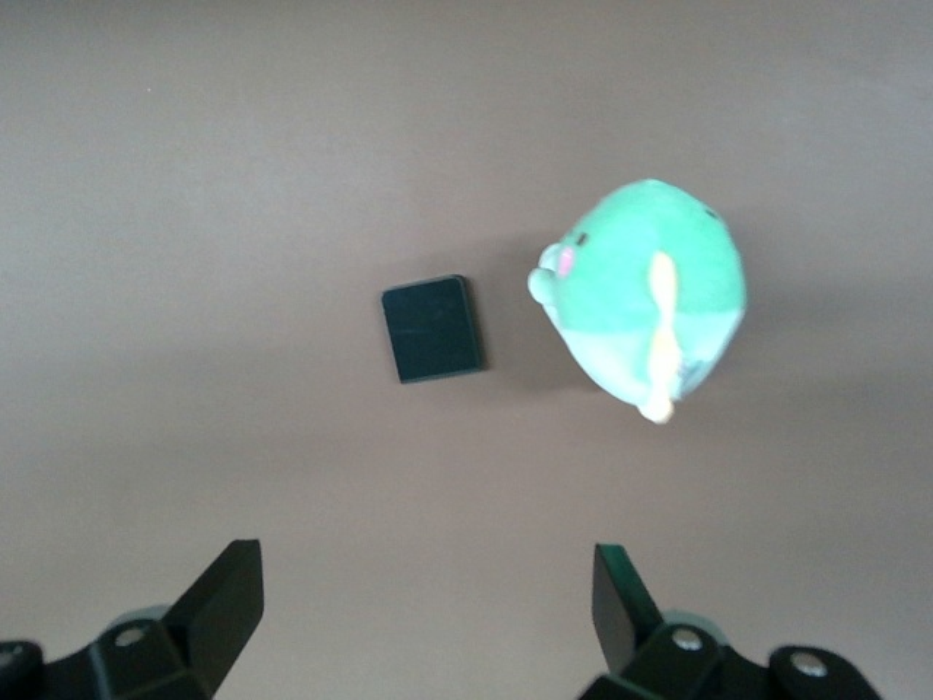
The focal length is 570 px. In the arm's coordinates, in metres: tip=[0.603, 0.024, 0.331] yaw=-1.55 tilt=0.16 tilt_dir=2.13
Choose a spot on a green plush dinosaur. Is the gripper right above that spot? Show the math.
Green plush dinosaur: at (639, 288)
Going straight down, the gripper lands at: (505, 346)
Offset right in the picture: about 0.080 m
Offset up in the picture: about 0.064 m
Picture right, in the arm's axes = (cos(yaw), sin(yaw)) = (cos(-1.55), sin(-1.55)) = (0.021, -1.000)
Picture up, in the arm's axes = (-sin(yaw), cos(yaw)) = (1.000, 0.021)
Move = offset right * picture right + offset up * picture up = 0.080 * (0.021, -1.000) + 0.064 * (1.000, 0.021) = (0.066, -0.079) m
Target = tip + move = (0.603, 0.024) + (0.066, -0.079) = (0.669, -0.055) m
Length of the move = sqrt(0.066^2 + (-0.079)^2) = 0.103 m
Lined up (within 0.02 m)? 0.103 >= 0.02, so no
